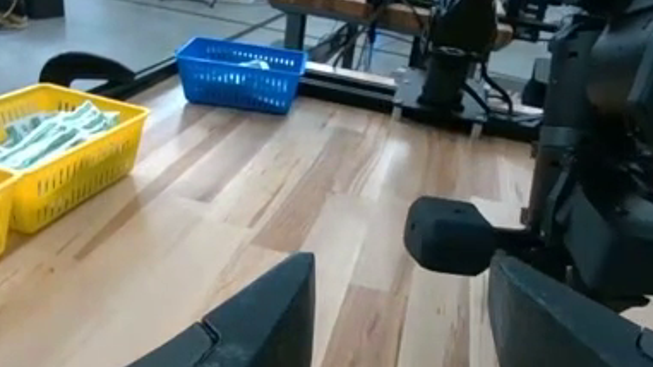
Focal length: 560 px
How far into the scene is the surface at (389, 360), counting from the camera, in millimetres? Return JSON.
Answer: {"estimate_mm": 335}
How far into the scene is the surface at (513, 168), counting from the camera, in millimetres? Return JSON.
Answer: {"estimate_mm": 650}
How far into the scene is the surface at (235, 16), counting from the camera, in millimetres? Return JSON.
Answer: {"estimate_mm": 4316}
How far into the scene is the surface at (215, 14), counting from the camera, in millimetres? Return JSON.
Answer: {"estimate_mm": 4317}
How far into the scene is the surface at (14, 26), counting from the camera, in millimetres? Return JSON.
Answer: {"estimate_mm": 3835}
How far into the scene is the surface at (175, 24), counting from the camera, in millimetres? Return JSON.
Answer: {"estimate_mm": 4177}
